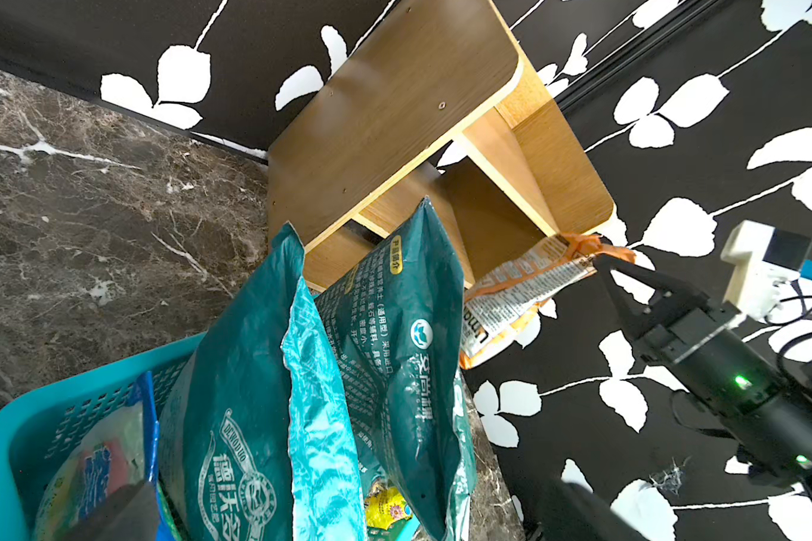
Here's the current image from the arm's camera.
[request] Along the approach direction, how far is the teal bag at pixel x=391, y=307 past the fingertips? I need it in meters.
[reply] The teal bag at pixel x=391, y=307 is 0.170 meters ahead.
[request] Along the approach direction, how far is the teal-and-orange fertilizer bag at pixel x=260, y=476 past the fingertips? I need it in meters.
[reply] The teal-and-orange fertilizer bag at pixel x=260, y=476 is 0.051 meters ahead.
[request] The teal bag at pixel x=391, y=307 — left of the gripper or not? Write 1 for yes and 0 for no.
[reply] 0
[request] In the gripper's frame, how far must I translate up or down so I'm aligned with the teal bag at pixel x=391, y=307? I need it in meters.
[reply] The up/down move of the end effector in its own frame that lines it up with the teal bag at pixel x=391, y=307 is 0.053 meters down.
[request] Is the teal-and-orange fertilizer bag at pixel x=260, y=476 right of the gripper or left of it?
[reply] For the teal-and-orange fertilizer bag at pixel x=260, y=476, it's left.
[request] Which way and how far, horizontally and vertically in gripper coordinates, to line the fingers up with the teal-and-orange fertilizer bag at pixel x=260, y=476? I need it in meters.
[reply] To line the gripper up with the teal-and-orange fertilizer bag at pixel x=260, y=476 in its own frame, it should move 0.038 meters to the left and 0.057 meters down.
